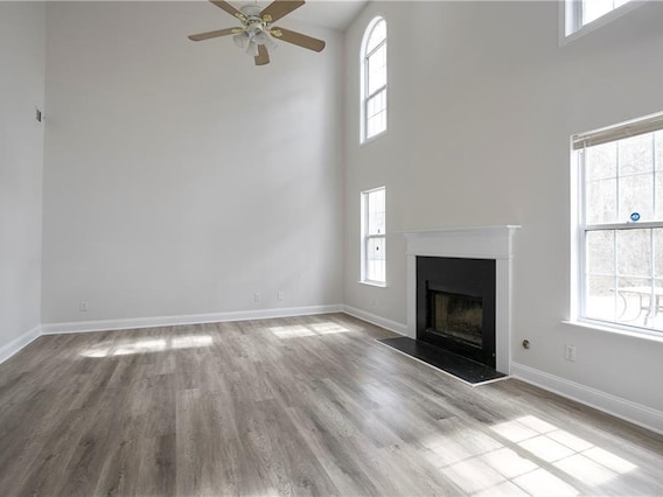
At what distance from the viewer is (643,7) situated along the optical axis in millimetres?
2237

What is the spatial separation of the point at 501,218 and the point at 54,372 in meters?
4.45

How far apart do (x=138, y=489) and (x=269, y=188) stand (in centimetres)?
472

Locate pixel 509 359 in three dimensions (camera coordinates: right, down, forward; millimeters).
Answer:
(1606, 1005, 3207)

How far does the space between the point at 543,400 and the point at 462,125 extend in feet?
8.83

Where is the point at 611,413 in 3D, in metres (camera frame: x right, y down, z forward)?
(1.92, 1.14, 2.44)

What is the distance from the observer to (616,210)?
2.54 m

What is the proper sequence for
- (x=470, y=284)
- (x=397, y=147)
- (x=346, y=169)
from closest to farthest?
(x=470, y=284), (x=397, y=147), (x=346, y=169)

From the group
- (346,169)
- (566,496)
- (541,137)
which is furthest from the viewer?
(346,169)

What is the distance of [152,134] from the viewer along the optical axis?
5284mm

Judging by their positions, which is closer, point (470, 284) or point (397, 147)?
point (470, 284)

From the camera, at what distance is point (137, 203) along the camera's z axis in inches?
205

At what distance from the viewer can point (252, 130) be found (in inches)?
229

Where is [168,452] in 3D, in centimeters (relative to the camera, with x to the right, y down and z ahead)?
(-93, 116, 204)

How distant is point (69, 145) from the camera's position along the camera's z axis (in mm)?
4900

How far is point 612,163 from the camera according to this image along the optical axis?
2.56 m

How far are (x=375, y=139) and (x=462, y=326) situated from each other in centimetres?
306

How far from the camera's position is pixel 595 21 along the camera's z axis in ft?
8.27

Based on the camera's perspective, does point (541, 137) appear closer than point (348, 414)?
No

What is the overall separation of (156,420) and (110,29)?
5.41m

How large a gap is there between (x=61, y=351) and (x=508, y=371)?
4.72 metres

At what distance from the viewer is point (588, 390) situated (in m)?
2.59

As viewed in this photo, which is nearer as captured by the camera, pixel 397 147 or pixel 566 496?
pixel 566 496
